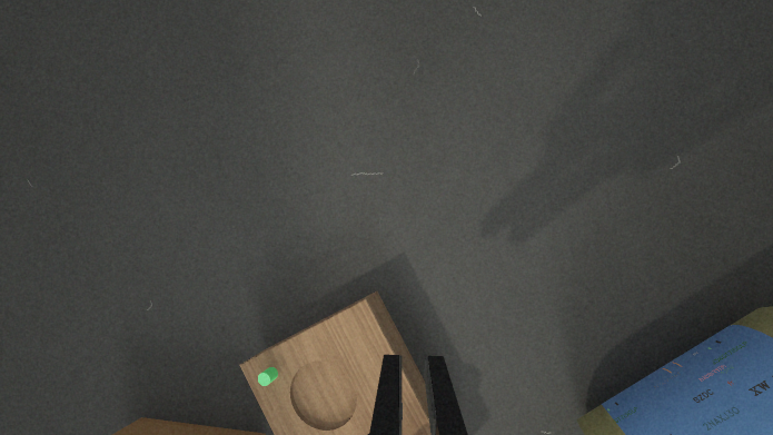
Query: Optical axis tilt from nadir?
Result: 13°
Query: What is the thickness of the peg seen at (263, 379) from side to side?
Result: 8 mm
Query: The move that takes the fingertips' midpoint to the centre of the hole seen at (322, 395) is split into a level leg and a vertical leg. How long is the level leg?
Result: 67 mm
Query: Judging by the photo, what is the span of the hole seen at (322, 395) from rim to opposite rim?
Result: 40 mm
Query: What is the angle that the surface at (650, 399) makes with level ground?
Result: 80°
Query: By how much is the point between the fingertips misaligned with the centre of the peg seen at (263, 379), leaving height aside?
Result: 92 mm
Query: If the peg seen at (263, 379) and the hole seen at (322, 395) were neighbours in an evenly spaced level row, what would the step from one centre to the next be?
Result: 33 mm
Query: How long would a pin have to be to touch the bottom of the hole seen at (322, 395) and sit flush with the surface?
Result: 3 mm
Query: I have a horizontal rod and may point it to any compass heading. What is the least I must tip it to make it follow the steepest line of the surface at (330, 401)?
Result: 0°
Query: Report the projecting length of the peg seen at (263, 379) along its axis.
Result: 8 mm
